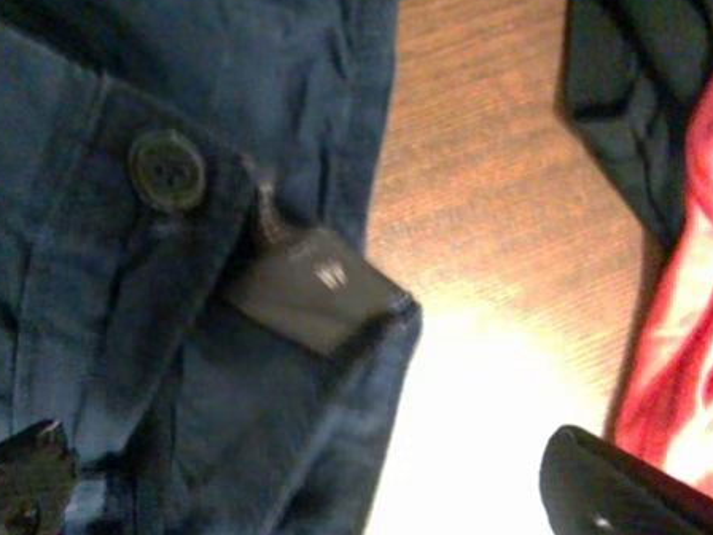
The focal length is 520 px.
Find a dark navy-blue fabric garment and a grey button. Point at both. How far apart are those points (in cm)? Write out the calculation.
Dark navy-blue fabric garment: at (15, 308), depth ~ 15.8 cm
Grey button: at (167, 161), depth ~ 16.3 cm
Offset in the image plane ~ 6.5 cm
Depth offset = 16.3 - 15.8 = 0.5 cm
Distance = sqrt(offset in the image plane**2 + depth offset**2) = sqrt(6.5**2 + 0.5**2) = 6.5 cm
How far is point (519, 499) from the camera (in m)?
0.202
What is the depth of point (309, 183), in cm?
17.6
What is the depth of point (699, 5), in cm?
18.5
